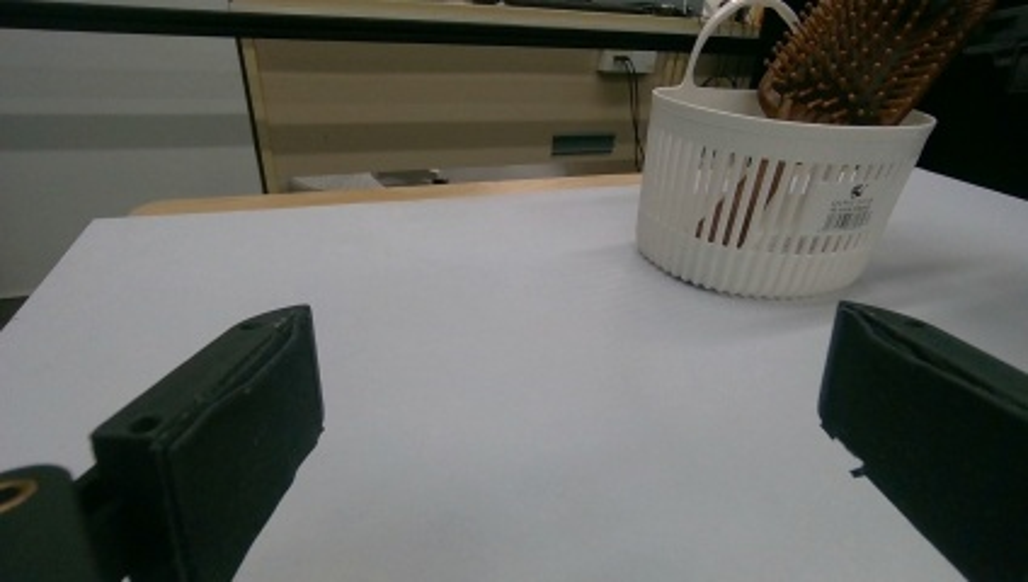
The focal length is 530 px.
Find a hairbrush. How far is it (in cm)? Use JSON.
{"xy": [854, 66], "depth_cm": 30.0}
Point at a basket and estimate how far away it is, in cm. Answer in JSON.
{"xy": [769, 200], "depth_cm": 27.6}
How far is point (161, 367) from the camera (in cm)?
22.3
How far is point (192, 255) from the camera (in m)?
0.314
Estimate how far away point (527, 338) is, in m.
0.259
